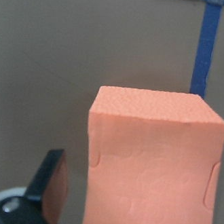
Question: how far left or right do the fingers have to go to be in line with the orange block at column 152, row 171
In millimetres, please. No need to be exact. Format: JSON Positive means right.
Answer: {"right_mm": -5}

